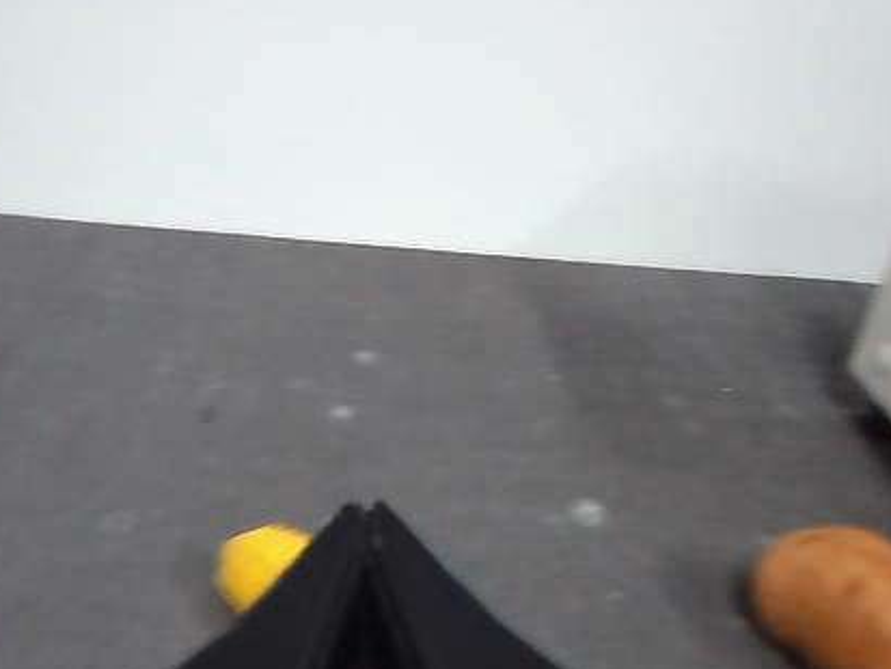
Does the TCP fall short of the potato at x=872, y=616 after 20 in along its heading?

no

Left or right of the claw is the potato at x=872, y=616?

right

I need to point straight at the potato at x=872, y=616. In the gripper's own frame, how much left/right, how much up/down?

right: 7.9 in, then down: 6.6 in

